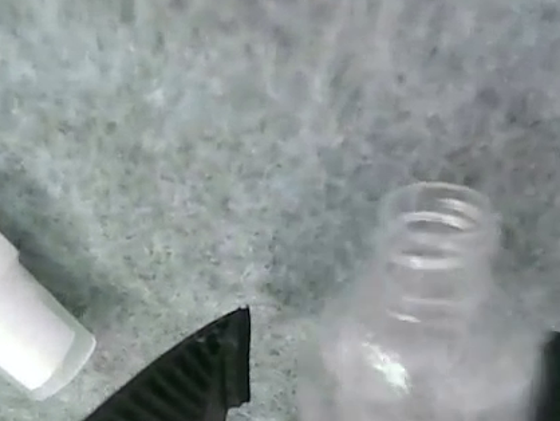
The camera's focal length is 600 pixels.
Of the surface at (474, 178) and the surface at (225, 303), the one sitting further away is the surface at (225, 303).
The distance separating the surface at (129, 322) and the surface at (541, 361) is roughly 3.4 in.
When the surface at (291, 144) and the surface at (129, 322) are compared by distance to the camera, the closer is the surface at (291, 144).
